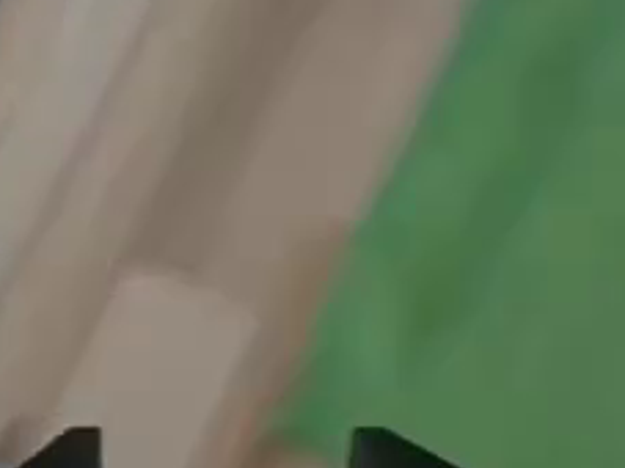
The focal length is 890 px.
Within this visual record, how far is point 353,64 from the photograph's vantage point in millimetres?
237

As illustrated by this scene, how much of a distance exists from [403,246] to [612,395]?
5.5 centimetres

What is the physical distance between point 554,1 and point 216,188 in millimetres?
92

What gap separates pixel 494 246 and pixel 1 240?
0.14 m

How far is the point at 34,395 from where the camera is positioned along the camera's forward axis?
22.7cm

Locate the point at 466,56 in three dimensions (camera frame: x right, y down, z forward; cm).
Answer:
(3.6, -4.2, 22.9)

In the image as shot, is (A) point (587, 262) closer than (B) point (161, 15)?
Yes

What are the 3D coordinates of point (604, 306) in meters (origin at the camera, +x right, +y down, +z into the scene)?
(0.060, 0.016, 0.198)

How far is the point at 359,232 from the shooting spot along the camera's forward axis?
0.22 meters

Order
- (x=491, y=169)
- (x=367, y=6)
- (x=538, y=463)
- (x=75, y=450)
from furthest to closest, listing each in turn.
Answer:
(x=367, y=6) > (x=491, y=169) > (x=538, y=463) > (x=75, y=450)

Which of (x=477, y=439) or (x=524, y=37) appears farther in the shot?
(x=524, y=37)

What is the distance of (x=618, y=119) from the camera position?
21.3cm

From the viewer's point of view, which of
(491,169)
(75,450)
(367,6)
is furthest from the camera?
(367,6)

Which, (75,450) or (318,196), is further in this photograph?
(318,196)

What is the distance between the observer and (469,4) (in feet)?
0.77

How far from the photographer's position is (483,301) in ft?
0.67

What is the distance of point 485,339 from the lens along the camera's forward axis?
0.20 metres

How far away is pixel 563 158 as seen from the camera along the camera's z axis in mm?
213

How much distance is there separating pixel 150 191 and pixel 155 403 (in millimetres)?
59

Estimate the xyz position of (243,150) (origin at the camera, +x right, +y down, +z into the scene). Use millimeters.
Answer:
(-19, -22, 237)

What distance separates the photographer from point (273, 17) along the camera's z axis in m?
0.25

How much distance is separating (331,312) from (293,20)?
0.08 metres
